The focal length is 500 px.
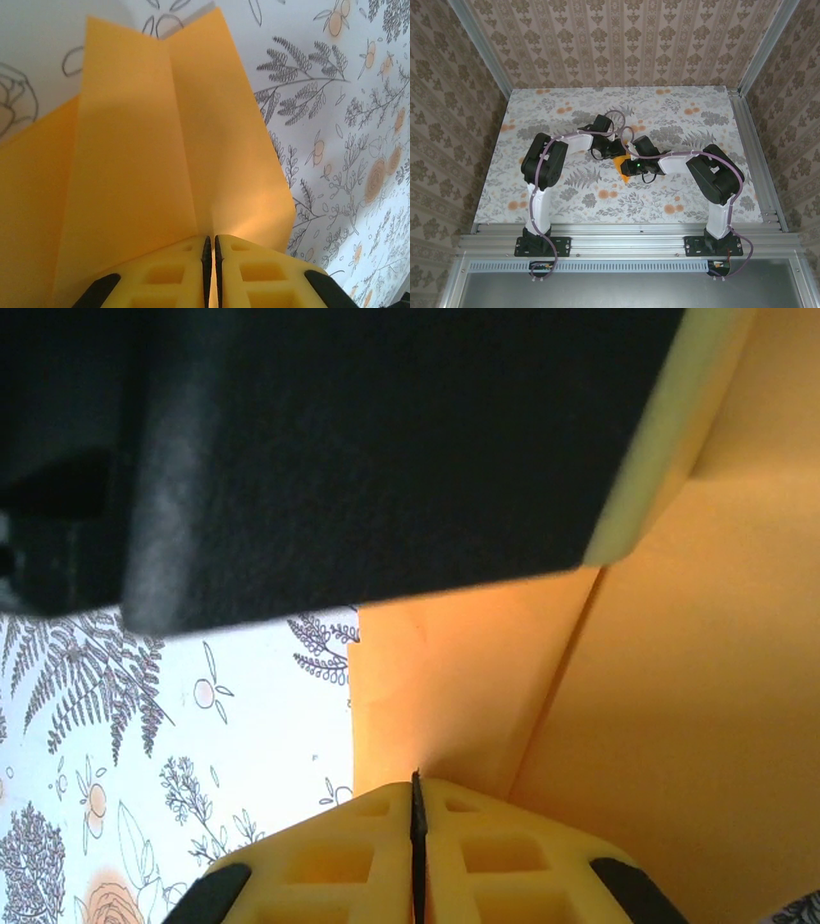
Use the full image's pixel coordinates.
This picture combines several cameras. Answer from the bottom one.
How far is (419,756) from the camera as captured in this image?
95mm

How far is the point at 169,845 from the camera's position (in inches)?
5.49

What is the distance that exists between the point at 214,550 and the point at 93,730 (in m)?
0.17

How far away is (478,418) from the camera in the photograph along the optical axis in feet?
0.11

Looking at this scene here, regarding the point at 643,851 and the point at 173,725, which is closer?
the point at 643,851

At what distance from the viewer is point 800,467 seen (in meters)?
0.07

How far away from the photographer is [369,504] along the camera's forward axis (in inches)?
1.35

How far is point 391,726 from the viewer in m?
0.10

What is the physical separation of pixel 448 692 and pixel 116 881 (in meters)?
0.14

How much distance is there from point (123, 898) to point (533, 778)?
0.463ft

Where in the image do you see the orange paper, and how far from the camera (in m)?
[434,694], 0.092 m

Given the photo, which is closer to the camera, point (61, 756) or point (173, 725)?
point (173, 725)

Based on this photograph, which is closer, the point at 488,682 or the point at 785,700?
the point at 785,700

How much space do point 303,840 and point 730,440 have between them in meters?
0.08

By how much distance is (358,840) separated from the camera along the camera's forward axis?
0.07 m

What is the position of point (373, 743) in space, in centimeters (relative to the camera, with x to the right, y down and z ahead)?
(-0.8, 2.6, 10.1)

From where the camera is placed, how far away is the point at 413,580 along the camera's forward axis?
0.123ft

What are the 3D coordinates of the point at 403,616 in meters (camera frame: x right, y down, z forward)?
(-0.002, 0.000, 0.096)
